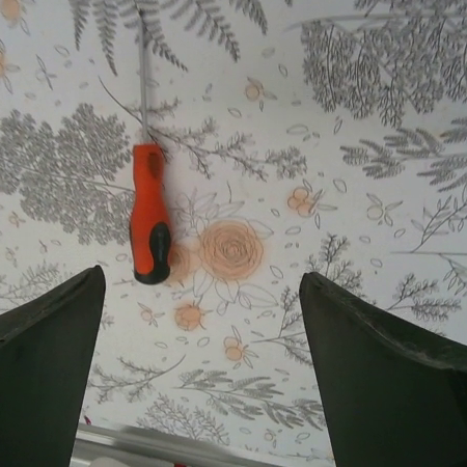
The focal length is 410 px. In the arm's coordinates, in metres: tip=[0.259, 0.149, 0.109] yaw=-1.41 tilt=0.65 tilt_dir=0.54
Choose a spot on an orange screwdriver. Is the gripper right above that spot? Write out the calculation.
Orange screwdriver: pixel (148, 218)
Going straight down, the gripper lands at: (248, 216)
Offset right in the image: about -0.054 m
Offset up in the image: about 0.000 m
Image right, in the arm's axes = (cos(yaw), sin(yaw)) = (cos(-1.41), sin(-1.41)) = (0.160, -0.987)
Image up, in the arm's axes = (-sin(yaw), cos(yaw)) = (0.987, 0.160)
Move = offset right * image right + offset up * image up = -0.054 * (0.160, -0.987) + 0.000 * (0.987, 0.160) = (-0.009, 0.053) m
New position = tip + move = (0.259, 0.149) + (-0.009, 0.053) = (0.250, 0.202) m
Length of the move = sqrt((-0.009)^2 + 0.053^2) = 0.054 m
Lined up (within 0.02 m)? 0.054 >= 0.02, so no
